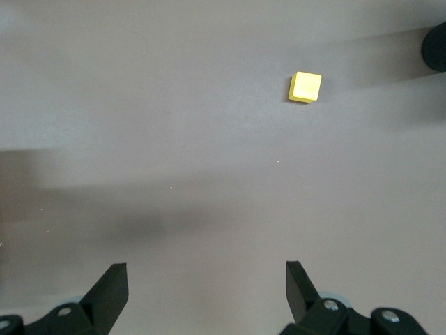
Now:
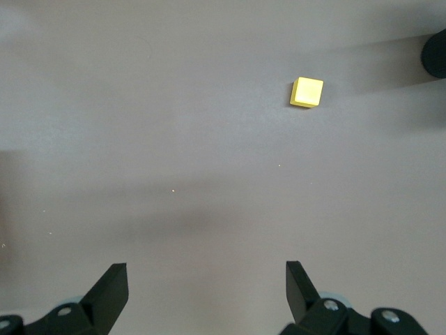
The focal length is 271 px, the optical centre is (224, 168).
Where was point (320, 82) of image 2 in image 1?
[319, 77]
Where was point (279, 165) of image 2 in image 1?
[278, 161]
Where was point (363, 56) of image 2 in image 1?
[362, 49]
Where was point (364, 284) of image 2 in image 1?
[364, 280]
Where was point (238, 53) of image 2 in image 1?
[235, 48]
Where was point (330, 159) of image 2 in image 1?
[329, 154]
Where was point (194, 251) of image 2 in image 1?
[193, 248]
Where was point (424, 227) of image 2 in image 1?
[424, 222]
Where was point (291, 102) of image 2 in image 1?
[289, 97]
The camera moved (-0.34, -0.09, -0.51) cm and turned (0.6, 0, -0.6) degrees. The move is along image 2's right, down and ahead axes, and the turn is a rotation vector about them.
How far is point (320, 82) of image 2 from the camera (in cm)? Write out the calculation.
Match in image 1: (319, 77)
Lens distortion: small
Without the rotation = (319, 77) rotated by (-0.6, 0, 0.6) degrees = (320, 81)
Disparity in y = 81 - 82 = -1 px, too small to triangulate
Estimated depth: about 52.7 cm
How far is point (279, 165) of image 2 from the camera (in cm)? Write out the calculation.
Match in image 1: (278, 161)
Lens distortion: small
Without the rotation = (278, 161) rotated by (-0.6, 0, 0.6) degrees = (278, 164)
Disparity in x = 278 - 279 = -1 px, too small to triangulate
Estimated depth: about 59.7 cm
